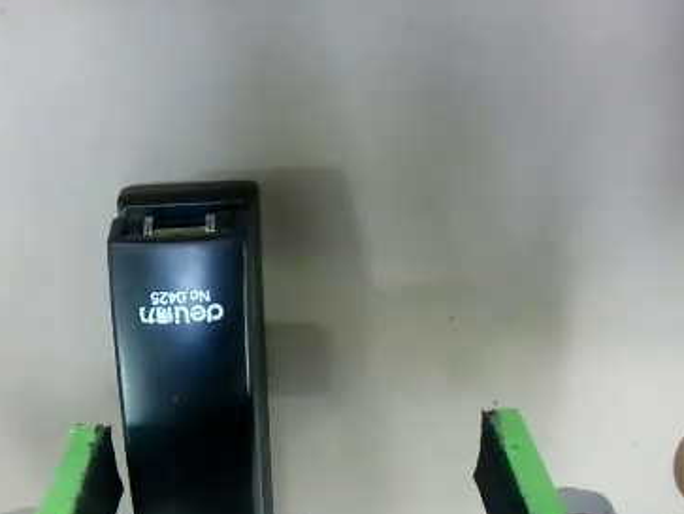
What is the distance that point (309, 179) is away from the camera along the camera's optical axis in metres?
0.158

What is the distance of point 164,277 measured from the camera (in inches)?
4.87

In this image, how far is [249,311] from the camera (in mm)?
129

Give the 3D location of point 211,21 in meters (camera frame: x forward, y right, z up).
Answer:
(0.141, -0.028, 0.052)

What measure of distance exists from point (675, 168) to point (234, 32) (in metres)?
0.121

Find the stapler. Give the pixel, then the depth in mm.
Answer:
(193, 417), 131 mm

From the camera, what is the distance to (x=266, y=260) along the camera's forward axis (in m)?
0.164

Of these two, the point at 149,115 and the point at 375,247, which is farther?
the point at 375,247

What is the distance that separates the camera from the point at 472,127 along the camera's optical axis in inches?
6.24

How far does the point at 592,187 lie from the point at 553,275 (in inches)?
1.02

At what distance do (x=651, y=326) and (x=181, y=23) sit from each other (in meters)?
0.154

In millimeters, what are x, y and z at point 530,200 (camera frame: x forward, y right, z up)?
(168, 48, 14)

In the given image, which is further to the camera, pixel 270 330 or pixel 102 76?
pixel 270 330

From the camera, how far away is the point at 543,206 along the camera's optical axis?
16.9 centimetres

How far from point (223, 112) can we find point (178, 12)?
0.98 inches

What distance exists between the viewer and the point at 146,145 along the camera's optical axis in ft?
0.491

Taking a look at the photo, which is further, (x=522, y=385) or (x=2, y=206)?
(x=522, y=385)

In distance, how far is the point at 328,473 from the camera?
193 mm
